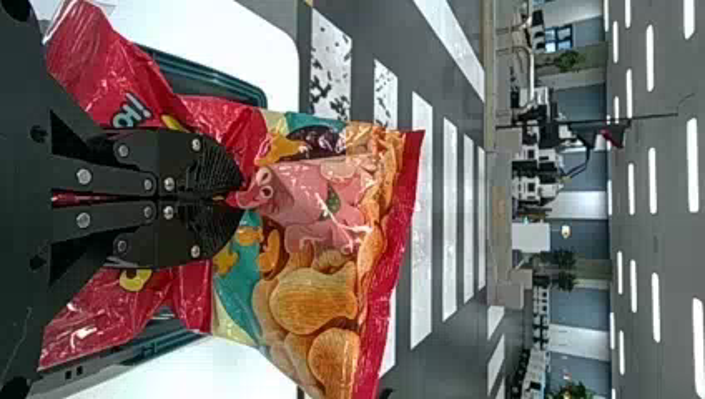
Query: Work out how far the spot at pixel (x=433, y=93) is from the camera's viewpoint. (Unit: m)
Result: Roughly 3.673 m.
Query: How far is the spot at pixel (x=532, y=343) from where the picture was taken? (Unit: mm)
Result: Roughly 13080 mm.
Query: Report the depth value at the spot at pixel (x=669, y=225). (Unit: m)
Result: Roughly 5.903 m.
